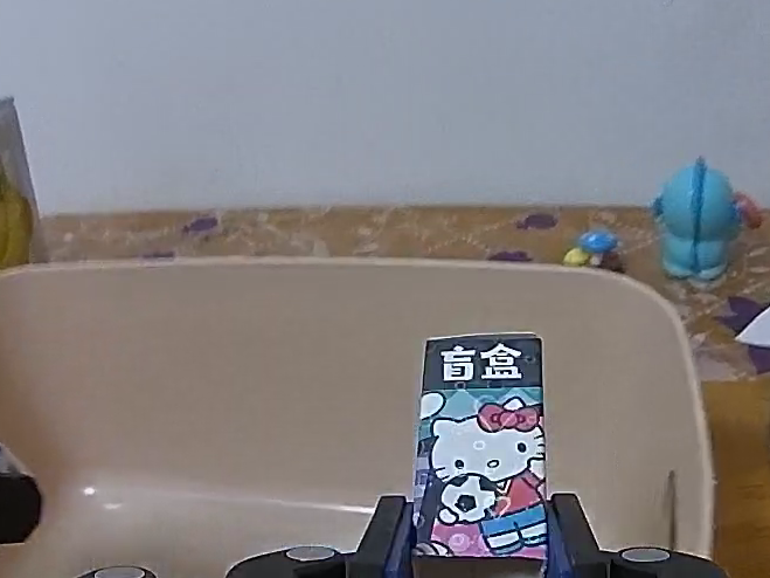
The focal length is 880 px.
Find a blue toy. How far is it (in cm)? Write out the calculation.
Position in the image: (698, 210)
Opposite edges: (657, 198), (729, 246)
Size in the image = √((729 - 657)² + (246 - 198)²) = 87 px
True size ≈ 5.1 cm
Distance from the camera = focal length · true size / size in the image = 880 · 5.1 / 87 = 51.6 cm
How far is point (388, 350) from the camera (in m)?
0.323
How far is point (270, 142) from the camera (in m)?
0.610
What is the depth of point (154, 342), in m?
0.339
